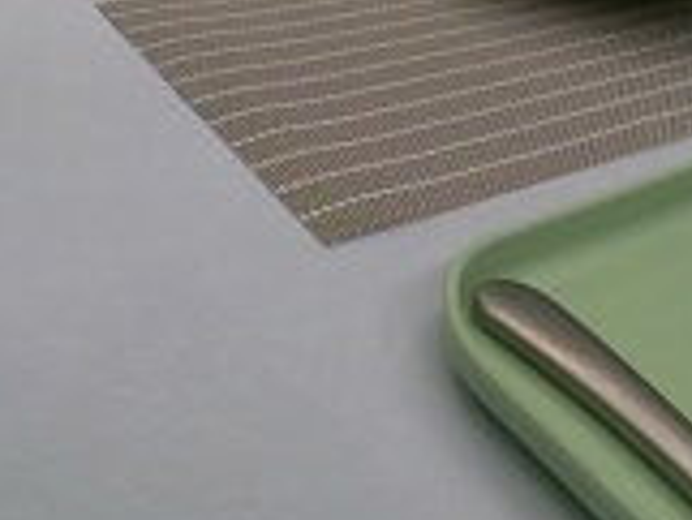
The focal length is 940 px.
Q1. Compared with point (582, 268), is point (608, 504) farther from the camera?
A. No
B. Yes
A1. A. No

Q2. Depth ordering question: point (79, 174) in front of point (40, 315) relative to the camera?
A. Yes
B. No
A2. B. No

Q3. Guess how far point (440, 492) is from the lens.
A. 97 mm
B. 185 mm
A3. B. 185 mm

Q4. closer one? point (388, 307) / point (466, 45)
A. point (388, 307)
B. point (466, 45)
A4. A. point (388, 307)

Q5. Give me the direct distance from point (388, 307) to point (466, 45).
A. 330 mm
B. 152 mm
A5. B. 152 mm

